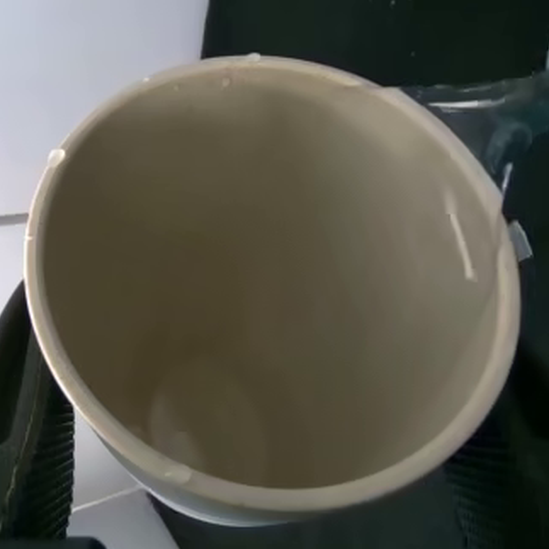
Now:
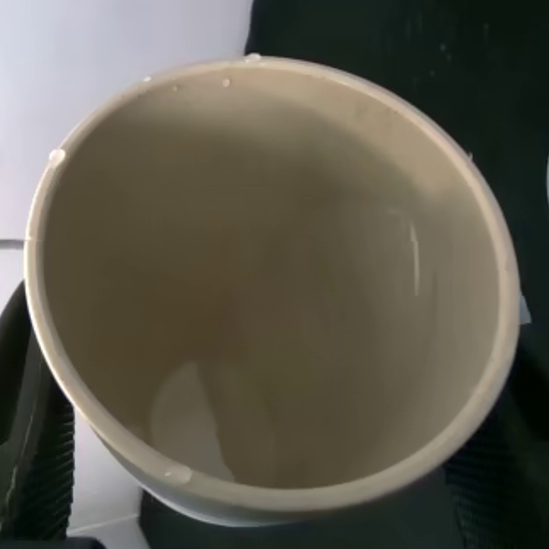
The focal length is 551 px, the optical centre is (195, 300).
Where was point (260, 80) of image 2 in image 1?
moved
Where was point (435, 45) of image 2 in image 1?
out of view
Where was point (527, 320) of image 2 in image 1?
[521, 253]
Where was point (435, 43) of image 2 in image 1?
out of view
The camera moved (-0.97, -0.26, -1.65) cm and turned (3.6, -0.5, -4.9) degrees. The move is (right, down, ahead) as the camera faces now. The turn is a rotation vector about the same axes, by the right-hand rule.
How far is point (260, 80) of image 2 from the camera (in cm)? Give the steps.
Same point in image 1: it moved, so can't triangulate
Depth ≈ 9.6 cm
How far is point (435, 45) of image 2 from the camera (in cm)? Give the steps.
Same point in image 1: out of view, so can't triangulate
Depth ≈ 28.7 cm
